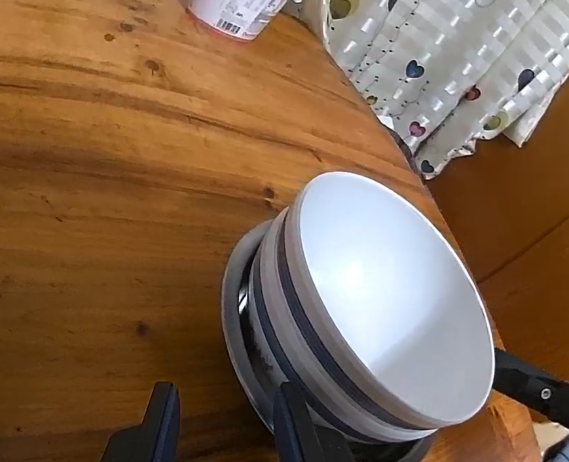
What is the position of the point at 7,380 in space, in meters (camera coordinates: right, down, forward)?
(-0.097, 0.051, 0.117)

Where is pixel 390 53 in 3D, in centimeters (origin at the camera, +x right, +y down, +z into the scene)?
(25.1, -41.1, 88.1)

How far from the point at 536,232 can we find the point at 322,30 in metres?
0.69

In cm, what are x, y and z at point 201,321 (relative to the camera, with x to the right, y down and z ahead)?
(-3.8, 4.1, 18.4)

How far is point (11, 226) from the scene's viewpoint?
15.3 cm

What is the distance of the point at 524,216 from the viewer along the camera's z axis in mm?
928

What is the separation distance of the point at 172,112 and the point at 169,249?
0.390ft

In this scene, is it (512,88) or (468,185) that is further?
(468,185)

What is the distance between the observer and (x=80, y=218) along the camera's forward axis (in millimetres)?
178

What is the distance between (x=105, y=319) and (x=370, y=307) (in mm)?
121

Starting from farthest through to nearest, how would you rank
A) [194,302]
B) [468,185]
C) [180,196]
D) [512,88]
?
[468,185]
[512,88]
[180,196]
[194,302]

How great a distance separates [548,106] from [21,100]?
3.626 ft

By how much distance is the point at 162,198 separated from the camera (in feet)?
0.71

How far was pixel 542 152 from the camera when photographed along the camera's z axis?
89.7 cm

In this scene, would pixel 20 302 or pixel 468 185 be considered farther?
pixel 468 185

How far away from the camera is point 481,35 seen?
80.5 centimetres

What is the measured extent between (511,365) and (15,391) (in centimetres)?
21.8

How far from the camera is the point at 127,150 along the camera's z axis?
0.22 m

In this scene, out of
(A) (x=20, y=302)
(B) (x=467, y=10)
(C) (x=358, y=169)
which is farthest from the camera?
(B) (x=467, y=10)

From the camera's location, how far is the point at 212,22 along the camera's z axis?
1.343 ft

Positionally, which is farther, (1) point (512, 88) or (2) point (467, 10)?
(1) point (512, 88)

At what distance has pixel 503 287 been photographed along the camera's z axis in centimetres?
95.5

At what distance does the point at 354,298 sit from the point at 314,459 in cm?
11.7
